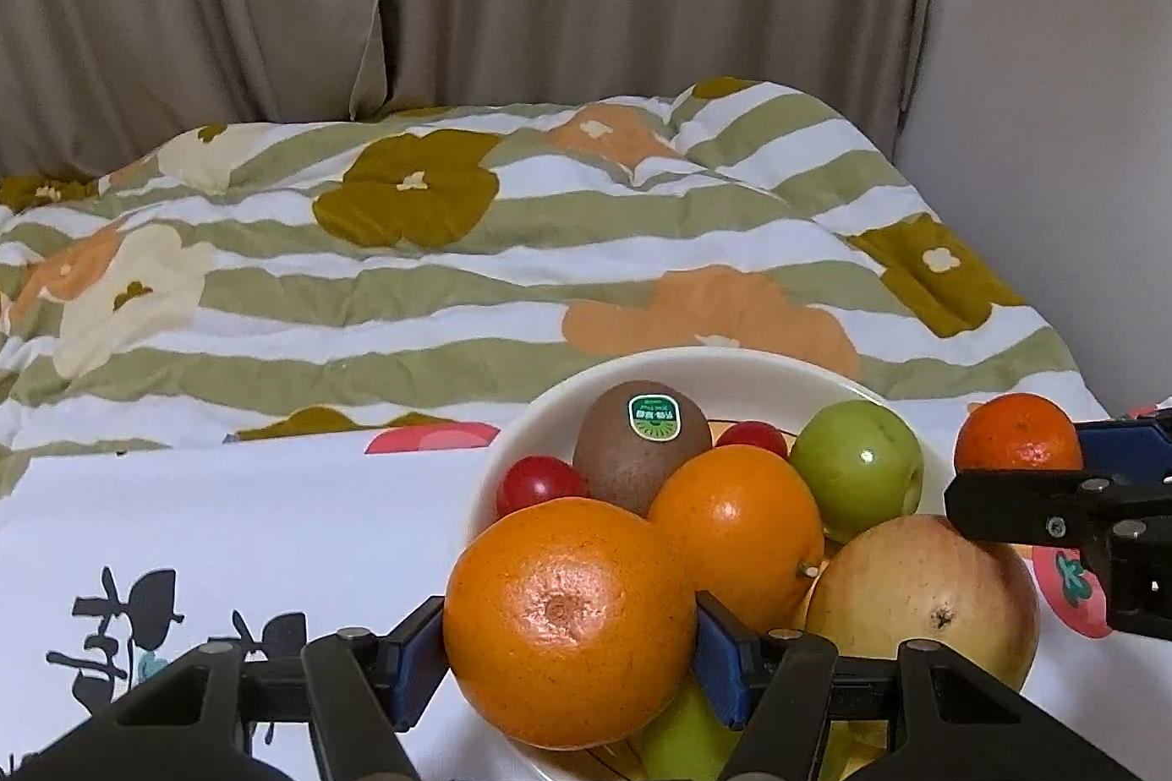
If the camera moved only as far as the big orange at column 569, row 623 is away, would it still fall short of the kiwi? Yes
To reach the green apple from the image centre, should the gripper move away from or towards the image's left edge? Away from
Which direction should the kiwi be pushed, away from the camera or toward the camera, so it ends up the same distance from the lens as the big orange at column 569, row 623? Toward the camera
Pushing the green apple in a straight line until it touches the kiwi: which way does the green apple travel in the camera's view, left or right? Left
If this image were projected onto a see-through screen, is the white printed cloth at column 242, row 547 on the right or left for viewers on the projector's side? Left
